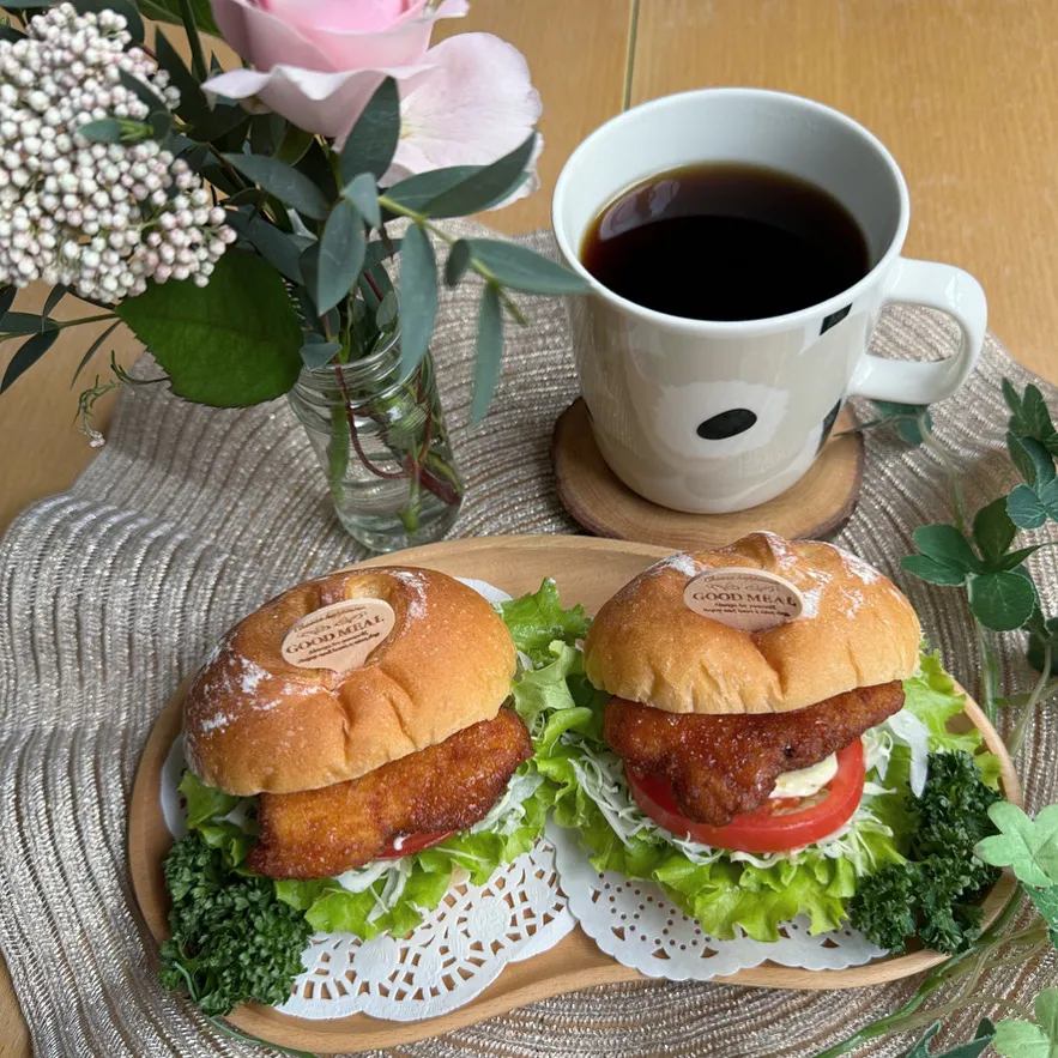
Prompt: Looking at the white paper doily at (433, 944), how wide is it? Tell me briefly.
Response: Best guess: 12.0 centimeters.

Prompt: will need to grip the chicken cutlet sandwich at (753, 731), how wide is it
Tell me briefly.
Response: About 10.0 centimeters across.

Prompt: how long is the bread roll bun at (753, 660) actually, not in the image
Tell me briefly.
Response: around 8.9 centimeters

